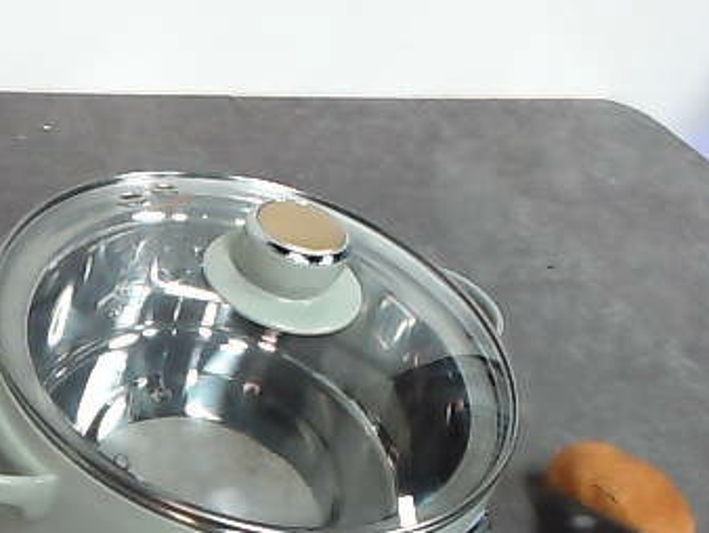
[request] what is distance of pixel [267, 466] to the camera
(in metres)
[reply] About 0.529 m.
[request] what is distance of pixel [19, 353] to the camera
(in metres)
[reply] About 0.360 m.
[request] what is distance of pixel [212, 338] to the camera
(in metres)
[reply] About 0.512 m.
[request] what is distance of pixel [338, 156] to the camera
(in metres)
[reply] About 0.884 m.
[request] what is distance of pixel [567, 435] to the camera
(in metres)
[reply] About 0.658 m.
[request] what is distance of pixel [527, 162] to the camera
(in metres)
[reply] About 0.998 m.
